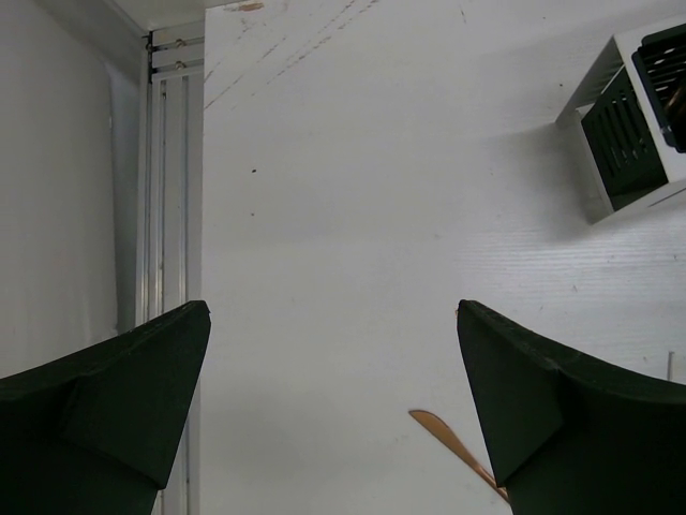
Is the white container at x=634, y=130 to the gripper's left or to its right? right
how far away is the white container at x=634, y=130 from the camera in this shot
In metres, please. roughly 0.298 metres
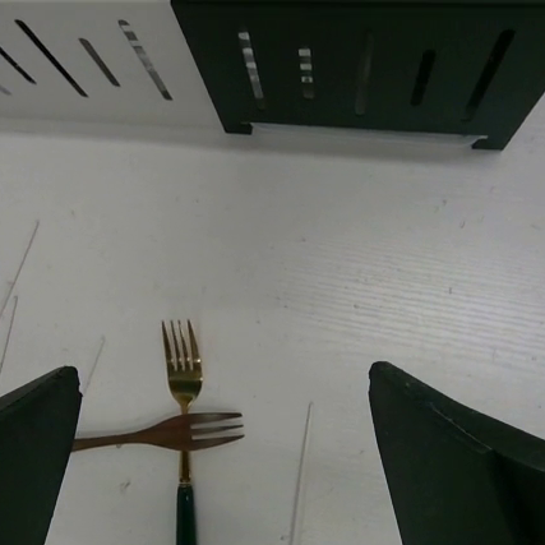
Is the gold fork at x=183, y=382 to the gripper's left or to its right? left
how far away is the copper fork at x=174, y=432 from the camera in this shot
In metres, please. roughly 0.335 metres
